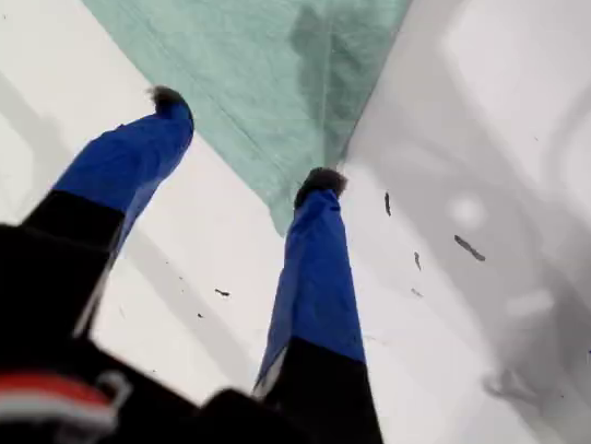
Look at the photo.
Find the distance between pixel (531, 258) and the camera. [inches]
8.4 inches

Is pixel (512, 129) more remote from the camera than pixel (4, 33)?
no

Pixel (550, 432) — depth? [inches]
9.5 inches

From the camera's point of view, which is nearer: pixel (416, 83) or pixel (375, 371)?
pixel (416, 83)

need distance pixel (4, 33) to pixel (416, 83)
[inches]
10.5 inches

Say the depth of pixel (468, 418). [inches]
10.2 inches

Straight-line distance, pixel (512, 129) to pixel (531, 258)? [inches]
2.1 inches

